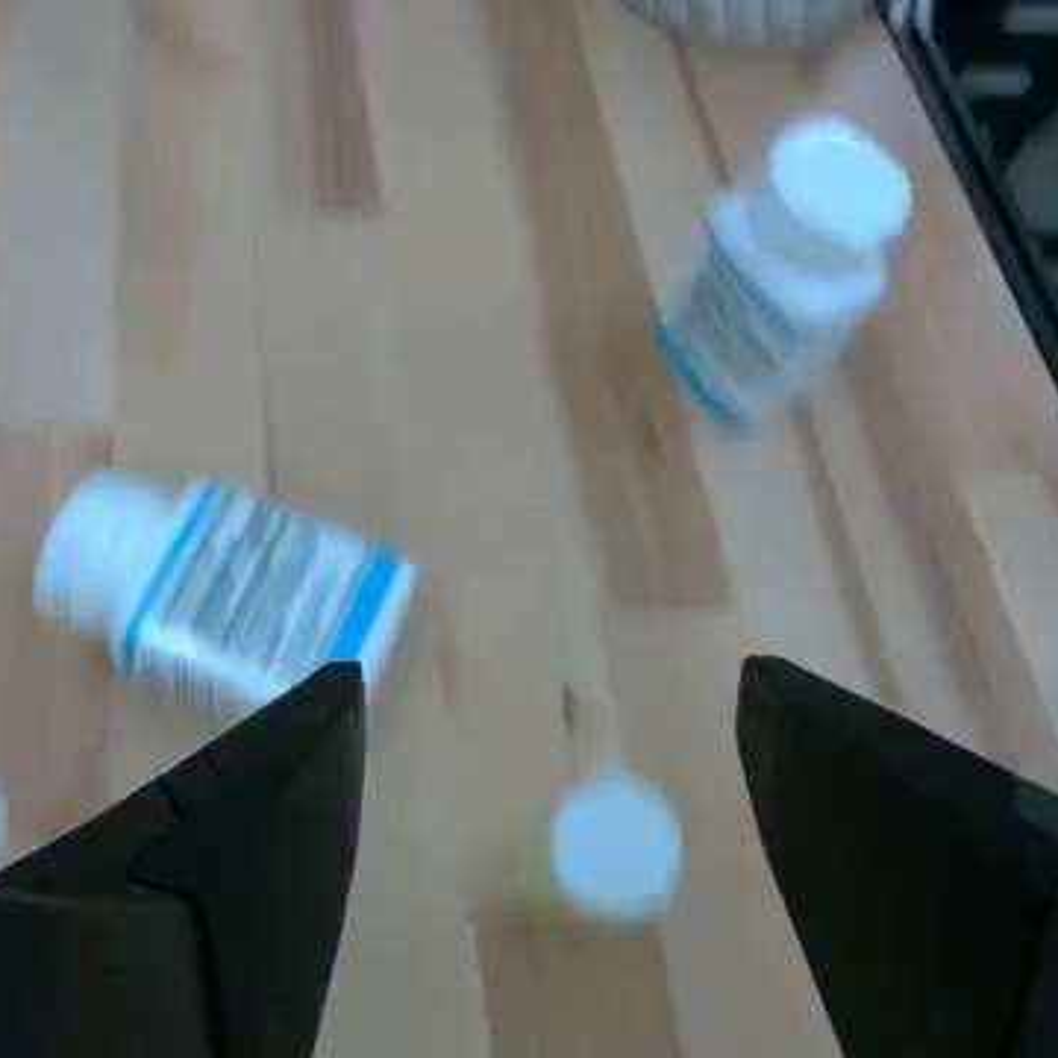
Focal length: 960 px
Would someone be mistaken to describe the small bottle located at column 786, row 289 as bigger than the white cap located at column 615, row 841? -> no
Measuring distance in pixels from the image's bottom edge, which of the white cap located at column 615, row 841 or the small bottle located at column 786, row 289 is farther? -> the small bottle
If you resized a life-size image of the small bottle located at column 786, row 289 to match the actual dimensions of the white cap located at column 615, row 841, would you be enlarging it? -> no
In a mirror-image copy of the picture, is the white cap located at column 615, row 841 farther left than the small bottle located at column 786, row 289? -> no
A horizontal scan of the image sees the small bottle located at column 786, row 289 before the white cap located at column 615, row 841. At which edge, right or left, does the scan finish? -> left
